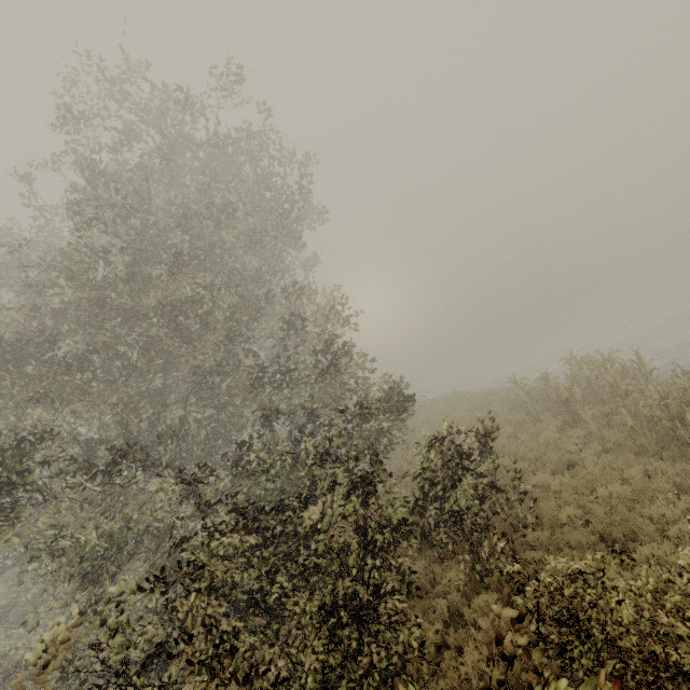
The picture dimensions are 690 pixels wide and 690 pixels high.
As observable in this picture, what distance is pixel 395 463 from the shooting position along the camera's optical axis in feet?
55.5

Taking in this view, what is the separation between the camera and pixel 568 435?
12.3 meters

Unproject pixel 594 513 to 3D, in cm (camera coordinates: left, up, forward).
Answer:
(-563, -381, 779)

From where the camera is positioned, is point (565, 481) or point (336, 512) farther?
point (565, 481)

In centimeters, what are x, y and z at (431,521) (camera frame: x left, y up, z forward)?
(-220, -446, 873)

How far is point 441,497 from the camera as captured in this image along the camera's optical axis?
832 centimetres

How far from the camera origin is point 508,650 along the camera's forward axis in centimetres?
291

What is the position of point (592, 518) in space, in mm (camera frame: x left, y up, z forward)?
(-5743, -4016, 8008)

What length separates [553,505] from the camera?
8359 mm

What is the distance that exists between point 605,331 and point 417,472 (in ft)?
89.1

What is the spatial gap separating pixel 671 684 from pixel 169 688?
4580 millimetres

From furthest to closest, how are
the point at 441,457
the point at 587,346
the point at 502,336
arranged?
the point at 502,336
the point at 587,346
the point at 441,457

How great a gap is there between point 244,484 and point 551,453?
912cm

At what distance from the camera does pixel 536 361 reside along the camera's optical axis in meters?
28.0

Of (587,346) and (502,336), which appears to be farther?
(502,336)

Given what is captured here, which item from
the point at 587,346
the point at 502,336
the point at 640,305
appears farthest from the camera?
the point at 502,336

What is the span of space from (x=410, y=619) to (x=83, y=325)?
911 cm

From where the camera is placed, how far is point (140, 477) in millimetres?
6891

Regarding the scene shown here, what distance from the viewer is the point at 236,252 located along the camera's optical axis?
429 inches

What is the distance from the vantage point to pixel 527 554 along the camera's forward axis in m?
7.52

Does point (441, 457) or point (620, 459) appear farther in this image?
point (620, 459)
